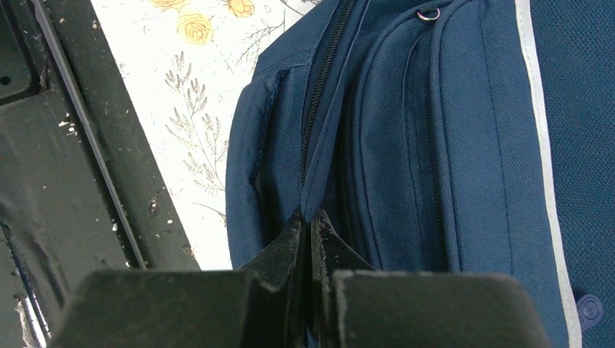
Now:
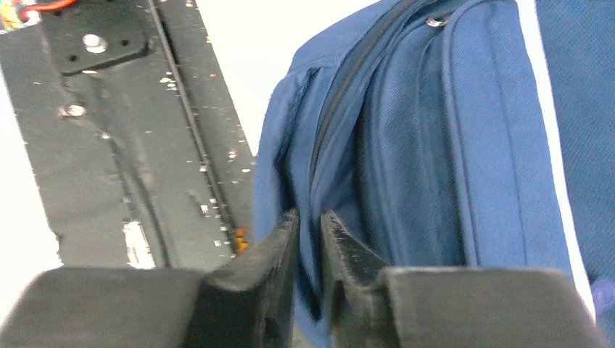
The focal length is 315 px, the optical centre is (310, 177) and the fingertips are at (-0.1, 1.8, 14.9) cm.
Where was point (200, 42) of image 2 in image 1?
[110, 71]
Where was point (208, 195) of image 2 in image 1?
[123, 257]
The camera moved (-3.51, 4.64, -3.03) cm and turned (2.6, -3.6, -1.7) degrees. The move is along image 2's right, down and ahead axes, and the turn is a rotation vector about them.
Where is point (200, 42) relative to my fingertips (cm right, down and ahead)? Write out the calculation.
In image 1: (110, 71)
Lens distortion: small
Corrected for the turn = (110, 71) rotated by (-2.6, 3.6, 1.7) degrees = (142, 85)
Disparity in x = 142 - 200 = -58 px
Pixels from centre = 142 - 310 = -168 px
Depth = (focal length * move right - pixels from centre * move ahead) / disparity = (315 * (-3.51) - (-168) * (-3.03)) / (-58) = (-1105.65 - 509.04) / (-58) = -1614.69 / (-58) = 27.8 cm
Right of the camera ≈ -9.9 cm
Down from the camera ≈ -12.1 cm
Offset = (right, down, depth) - fingertips = (-9.9, -12.1, 27.8) - (-0.1, 1.8, 14.9) = (-9.8, -13.9, 12.9) cm
Would closing now pinch that exact spot? no
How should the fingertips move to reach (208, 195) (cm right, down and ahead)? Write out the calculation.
In image 1: (123, 257)
Lens distortion: small
Corrected for the turn = (123, 257) rotated by (-2.6, 3.6, 1.7) degrees = (144, 264)
Disparity in y = 264 - 195 = 69 px
Pixels from centre = 264 - 177 = 87 px
Depth = (focal length * move down - pixels from centre * move ahead) / disparity = (315 * 4.64 - 87 * (-3.03)) / 69 = (1461.6 - (-263.61)) / 69 = 1725.21 / 69 = 25.0 cm
Right of the camera = (x - centre x) * depth / focal length = (208 - 310) * 25.0 / 315 = -8.1 cm
Down from the camera = (y - centre y) * depth / focal length = (195 - 177) * 25.0 / 315 = 1.4 cm
Offset = (right, down, depth) - fingertips = (-8.1, 1.4, 25.0) - (-0.1, 1.8, 14.9) = (-8.0, -0.4, 10.1) cm
Would closing now pinch that exact spot? no
